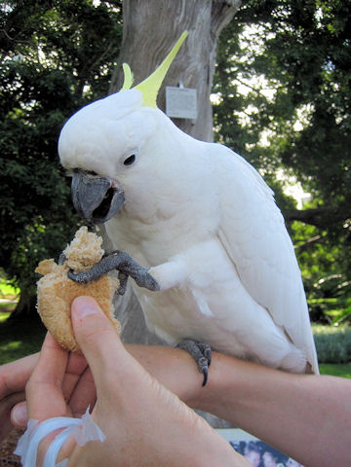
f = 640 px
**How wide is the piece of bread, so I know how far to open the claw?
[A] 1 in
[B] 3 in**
B

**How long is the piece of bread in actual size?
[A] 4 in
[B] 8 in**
A

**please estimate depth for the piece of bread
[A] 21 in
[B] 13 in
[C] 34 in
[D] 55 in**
A

